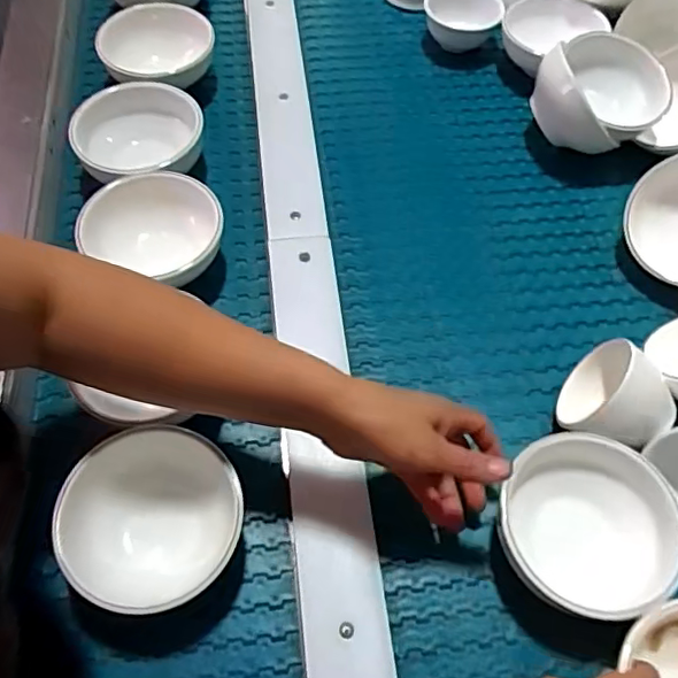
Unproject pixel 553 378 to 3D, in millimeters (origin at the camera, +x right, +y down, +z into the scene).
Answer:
(176, 33, 535)

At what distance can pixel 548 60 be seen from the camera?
62.6 centimetres

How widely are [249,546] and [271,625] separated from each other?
5.4 cm

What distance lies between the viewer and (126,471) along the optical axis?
443mm

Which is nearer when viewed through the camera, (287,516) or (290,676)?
(290,676)

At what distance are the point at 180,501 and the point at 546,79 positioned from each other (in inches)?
19.91

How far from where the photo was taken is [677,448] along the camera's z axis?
1.462 ft

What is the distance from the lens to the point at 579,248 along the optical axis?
606mm

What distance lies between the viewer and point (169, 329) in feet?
1.239

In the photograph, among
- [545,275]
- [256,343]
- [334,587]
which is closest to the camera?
[256,343]

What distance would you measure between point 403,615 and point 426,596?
0.066 ft

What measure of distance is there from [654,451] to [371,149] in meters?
0.393

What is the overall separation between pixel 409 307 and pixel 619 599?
27.1cm

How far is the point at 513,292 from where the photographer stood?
1.890ft

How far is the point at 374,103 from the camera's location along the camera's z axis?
27.55 inches

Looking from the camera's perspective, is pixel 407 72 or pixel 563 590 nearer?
pixel 563 590

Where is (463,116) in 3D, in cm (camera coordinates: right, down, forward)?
(13.2, -23.5, 69.0)

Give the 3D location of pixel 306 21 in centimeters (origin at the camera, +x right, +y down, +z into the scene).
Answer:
(-3.9, -37.4, 76.8)

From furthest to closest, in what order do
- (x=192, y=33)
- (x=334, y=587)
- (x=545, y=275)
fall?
(x=192, y=33), (x=545, y=275), (x=334, y=587)

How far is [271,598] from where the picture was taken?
44.4 centimetres

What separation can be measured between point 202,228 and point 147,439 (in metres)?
0.205

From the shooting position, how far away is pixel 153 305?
1.236 ft

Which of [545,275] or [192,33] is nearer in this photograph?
[545,275]
